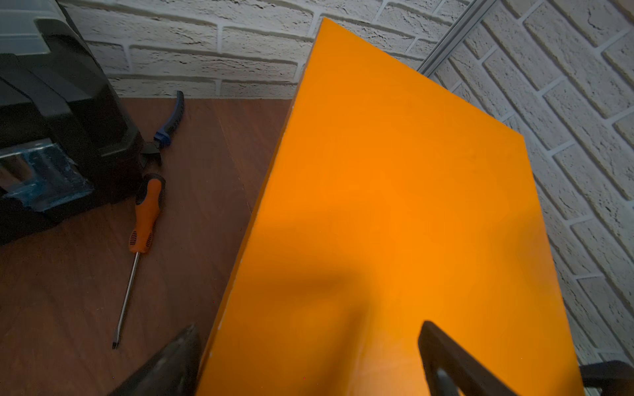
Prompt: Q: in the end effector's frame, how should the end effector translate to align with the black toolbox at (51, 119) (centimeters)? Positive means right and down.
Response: (-19.1, -6.5)

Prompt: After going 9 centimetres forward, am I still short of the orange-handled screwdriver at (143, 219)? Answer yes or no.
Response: Yes

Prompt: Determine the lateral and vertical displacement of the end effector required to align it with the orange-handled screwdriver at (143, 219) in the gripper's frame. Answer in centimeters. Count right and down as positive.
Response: (-21.4, 5.8)

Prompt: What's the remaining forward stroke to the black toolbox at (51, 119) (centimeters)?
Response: 10.8

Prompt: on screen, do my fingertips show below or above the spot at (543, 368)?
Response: Above

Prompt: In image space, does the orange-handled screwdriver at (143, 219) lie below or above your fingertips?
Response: Above

